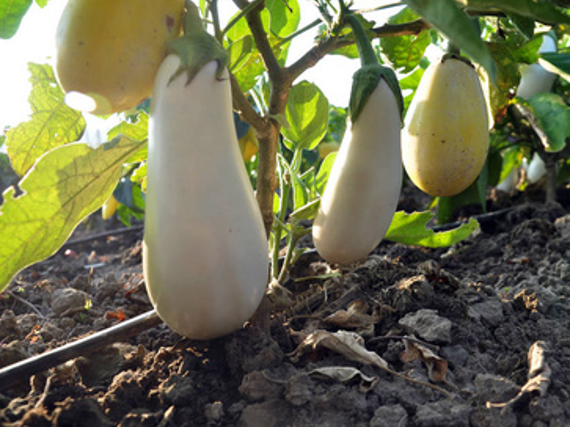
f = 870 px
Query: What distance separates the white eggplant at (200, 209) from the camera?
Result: 49.9 centimeters
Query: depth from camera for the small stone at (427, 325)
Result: 63.2 centimeters
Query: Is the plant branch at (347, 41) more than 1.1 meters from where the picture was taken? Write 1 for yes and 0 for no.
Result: 0
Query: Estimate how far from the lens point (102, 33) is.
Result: 50.1 centimeters
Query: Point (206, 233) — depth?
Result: 50.1 centimeters
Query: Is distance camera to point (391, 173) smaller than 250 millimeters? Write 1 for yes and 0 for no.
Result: 0
